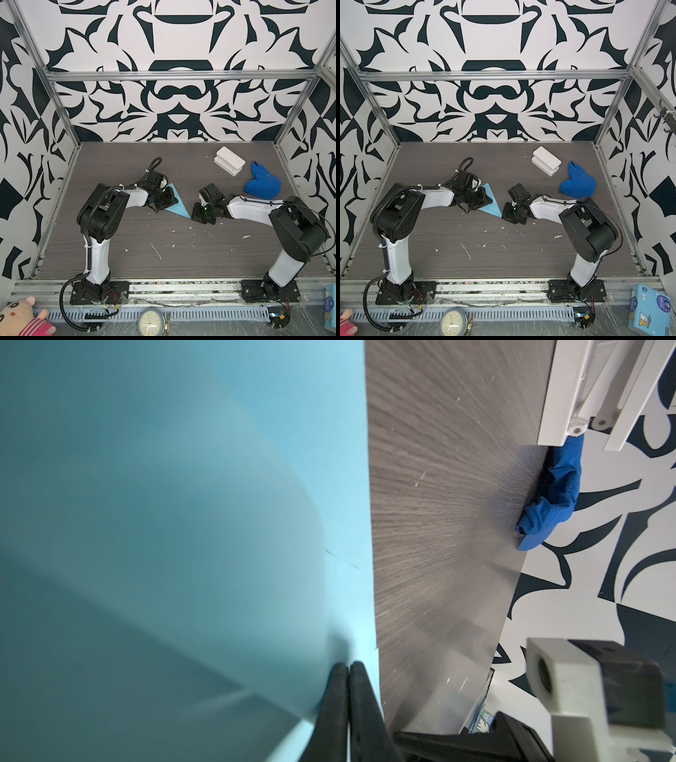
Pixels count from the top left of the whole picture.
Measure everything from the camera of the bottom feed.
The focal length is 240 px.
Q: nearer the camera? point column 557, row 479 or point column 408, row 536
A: point column 408, row 536
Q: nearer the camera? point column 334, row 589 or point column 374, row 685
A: point column 334, row 589
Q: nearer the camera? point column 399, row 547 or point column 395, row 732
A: point column 399, row 547
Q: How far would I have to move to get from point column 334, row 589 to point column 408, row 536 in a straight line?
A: Close to 4.8 cm.
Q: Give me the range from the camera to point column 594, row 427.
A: That's 25.1 cm.
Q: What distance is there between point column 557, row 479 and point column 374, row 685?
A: Around 39.6 cm, point to point.
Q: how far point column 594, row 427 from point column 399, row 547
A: It comes to 30.4 cm.
